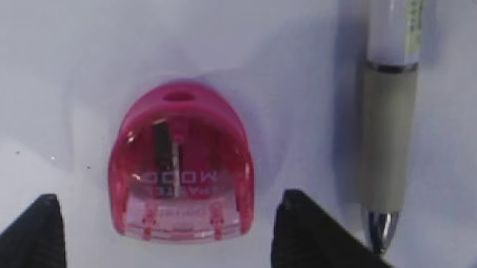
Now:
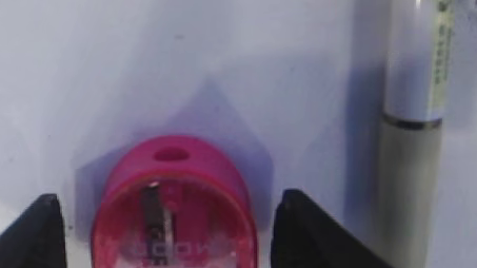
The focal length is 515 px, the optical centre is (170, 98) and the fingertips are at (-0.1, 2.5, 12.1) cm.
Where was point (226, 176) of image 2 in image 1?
[227, 114]
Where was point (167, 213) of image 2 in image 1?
[175, 146]
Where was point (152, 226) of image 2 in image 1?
[161, 160]
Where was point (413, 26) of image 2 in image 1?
out of view
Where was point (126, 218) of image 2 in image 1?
[139, 151]
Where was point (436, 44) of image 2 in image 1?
out of view
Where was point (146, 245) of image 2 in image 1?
[157, 174]
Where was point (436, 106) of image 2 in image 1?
[412, 51]
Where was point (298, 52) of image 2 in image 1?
[291, 5]
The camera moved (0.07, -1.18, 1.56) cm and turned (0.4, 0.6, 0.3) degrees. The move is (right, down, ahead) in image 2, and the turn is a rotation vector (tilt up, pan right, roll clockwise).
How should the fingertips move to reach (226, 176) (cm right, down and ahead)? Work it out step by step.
In image 1: (227, 114)
Lens distortion: small
With the camera's turn undone = (227, 114) rotated by (-0.4, -0.6, -0.3) degrees = (222, 117)
Disparity in y = 117 - 176 = -59 px
Pixels from centre = 117 - 98 = 19 px
Depth = (focal length * move down - pixels from centre * move ahead) / disparity = (515 * (-1.18) - 19 * 1.56) / (-59) = (-607.7 - 29.64) / (-59) = -637.34 / (-59) = 10.8 cm
Right of the camera = (x - centre x) * depth / focal length = (226 - 170) * 10.8 / 515 = 1.2 cm
Down from the camera = (y - centre y) * depth / focal length = (176 - 98) * 10.8 / 515 = 1.6 cm
Offset = (right, down, depth) - fingertips = (1.2, 1.6, 10.8) - (-0.1, 2.5, 12.1) = (1.3, -0.9, -1.3) cm
Between the fingers? maybe
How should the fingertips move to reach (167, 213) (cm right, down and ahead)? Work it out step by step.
In image 1: (175, 146)
Lens distortion: small
With the camera's turn undone = (175, 146) rotated by (-0.4, -0.6, -0.3) degrees = (170, 150)
Disparity in y = 150 - 213 = -63 px
Pixels from centre = 150 - 98 = 52 px
Depth = (focal length * move down - pixels from centre * move ahead) / disparity = (515 * (-1.18) - 52 * 1.56) / (-63) = (-607.7 - 81.12) / (-63) = -688.82 / (-63) = 10.9 cm
Right of the camera = (x - centre x) * depth / focal length = (167 - 170) * 10.9 / 515 = -0.1 cm
Down from the camera = (y - centre y) * depth / focal length = (213 - 98) * 10.9 / 515 = 2.4 cm
Offset = (right, down, depth) - fingertips = (-0.1, 2.4, 10.9) - (-0.1, 2.5, 12.1) = (0.0, -0.1, -1.2) cm
Between the fingers? yes
